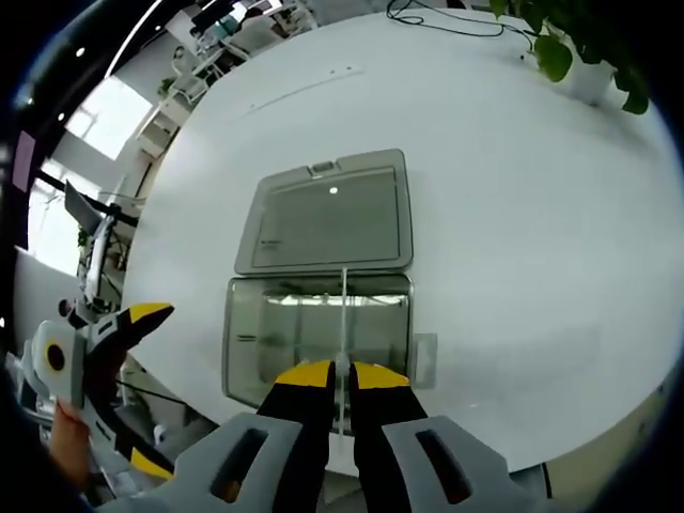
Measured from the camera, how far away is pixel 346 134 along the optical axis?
0.253 metres

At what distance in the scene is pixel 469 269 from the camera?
0.540 feet

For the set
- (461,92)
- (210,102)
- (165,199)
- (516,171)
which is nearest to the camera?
(516,171)

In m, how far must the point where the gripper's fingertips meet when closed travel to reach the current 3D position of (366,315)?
0.063

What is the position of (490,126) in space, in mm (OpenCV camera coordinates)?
(171, -157, 187)

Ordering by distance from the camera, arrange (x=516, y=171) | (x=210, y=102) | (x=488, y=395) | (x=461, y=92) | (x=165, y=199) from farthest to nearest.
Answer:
(x=210, y=102) > (x=165, y=199) > (x=461, y=92) > (x=516, y=171) > (x=488, y=395)

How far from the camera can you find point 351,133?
251 mm

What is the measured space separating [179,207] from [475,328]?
0.526 meters

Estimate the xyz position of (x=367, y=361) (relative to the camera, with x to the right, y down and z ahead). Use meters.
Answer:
(0.020, 0.082, 0.173)

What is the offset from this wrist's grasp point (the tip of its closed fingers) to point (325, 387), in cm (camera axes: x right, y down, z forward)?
(-1.1, -1.1, -4.4)

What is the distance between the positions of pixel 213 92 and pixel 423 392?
3.661ft

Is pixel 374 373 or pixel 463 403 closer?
pixel 374 373

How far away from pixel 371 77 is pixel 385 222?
0.292 meters

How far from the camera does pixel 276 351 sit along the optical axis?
20.4 cm

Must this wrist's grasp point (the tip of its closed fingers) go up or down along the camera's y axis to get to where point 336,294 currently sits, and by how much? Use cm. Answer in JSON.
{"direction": "up", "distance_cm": 3.3}

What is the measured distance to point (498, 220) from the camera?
0.538 feet

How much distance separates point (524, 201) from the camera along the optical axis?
0.157 m

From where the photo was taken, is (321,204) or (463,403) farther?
(321,204)

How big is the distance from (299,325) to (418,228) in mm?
139

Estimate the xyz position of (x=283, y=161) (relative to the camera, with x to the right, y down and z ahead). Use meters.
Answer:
(-0.080, -0.135, 0.279)

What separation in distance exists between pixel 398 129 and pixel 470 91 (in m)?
0.140

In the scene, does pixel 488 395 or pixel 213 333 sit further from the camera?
pixel 213 333

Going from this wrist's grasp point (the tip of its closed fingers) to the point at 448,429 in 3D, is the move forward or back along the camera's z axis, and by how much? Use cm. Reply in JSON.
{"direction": "back", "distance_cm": 7.5}

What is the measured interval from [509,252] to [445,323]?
3.26 inches

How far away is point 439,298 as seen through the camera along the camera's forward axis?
0.551 ft

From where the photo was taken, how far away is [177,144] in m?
0.546

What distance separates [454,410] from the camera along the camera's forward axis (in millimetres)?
136
